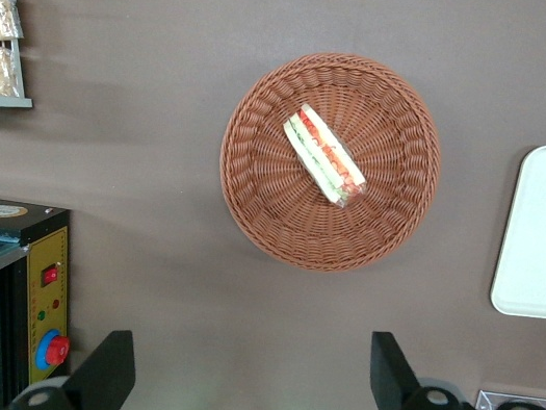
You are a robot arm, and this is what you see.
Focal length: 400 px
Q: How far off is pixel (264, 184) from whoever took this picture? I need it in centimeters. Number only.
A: 59.0
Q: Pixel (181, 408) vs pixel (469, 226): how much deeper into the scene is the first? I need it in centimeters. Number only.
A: 10.4
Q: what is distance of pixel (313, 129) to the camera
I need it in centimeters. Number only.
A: 51.0
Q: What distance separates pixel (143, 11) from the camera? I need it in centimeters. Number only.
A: 56.0
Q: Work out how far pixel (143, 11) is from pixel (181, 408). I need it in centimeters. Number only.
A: 63.4
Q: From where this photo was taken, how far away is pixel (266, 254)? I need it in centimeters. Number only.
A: 62.7
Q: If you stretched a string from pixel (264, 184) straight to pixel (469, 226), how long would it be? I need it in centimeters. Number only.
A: 31.4
